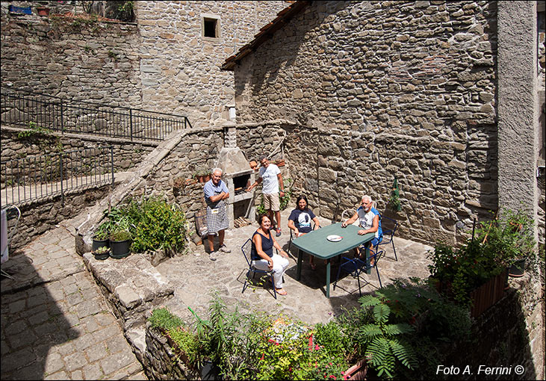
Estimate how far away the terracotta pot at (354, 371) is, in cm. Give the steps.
Opposite edges: (344, 377), (366, 360)
Physical span ≈ 31.2 cm
Span in pixels = √((366 - 344)² + (377 - 360)²) = 28 px
Focal length ≈ 410 px
Depth = focal length · physical span / span in pixels = 410 · 31.2 / 28 = 456.9 cm
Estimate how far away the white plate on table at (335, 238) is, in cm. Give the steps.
Opposite edges: (326, 238), (342, 238)
Physical span ≈ 26.5 cm
Span in pixels = 342 - 326 = 16 px
Depth = focal length · physical span / span in pixels = 410 · 26.5 / 16 = 679.1 cm
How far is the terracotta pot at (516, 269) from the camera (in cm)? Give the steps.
Opposite edges: (517, 260), (517, 277)
Physical span ≈ 29.1 cm
Span in pixels = 277 - 260 = 17 px
Depth = focal length · physical span / span in pixels = 410 · 29.1 / 17 = 701.8 cm
